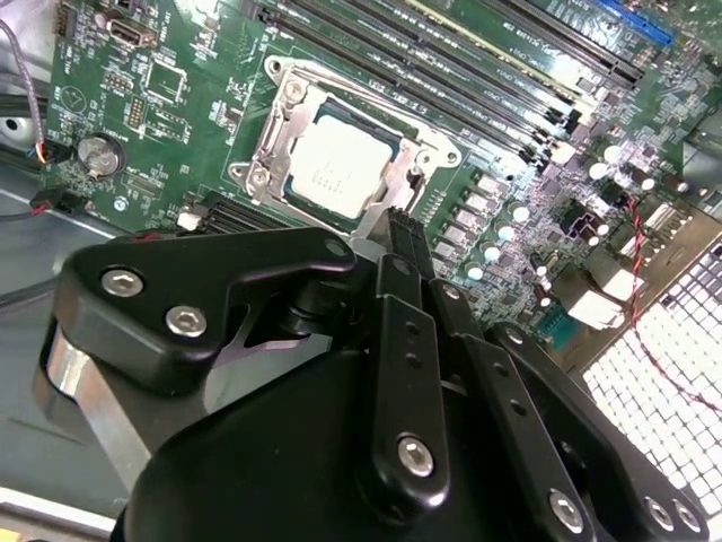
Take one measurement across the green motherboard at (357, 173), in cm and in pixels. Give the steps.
Real size ≈ 33.2 cm
Opposite edges: (43, 173), (683, 173)
Size in the image = 683 − 43 = 640 px
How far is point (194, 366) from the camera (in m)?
0.070
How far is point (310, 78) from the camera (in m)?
0.204
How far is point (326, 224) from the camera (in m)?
0.233
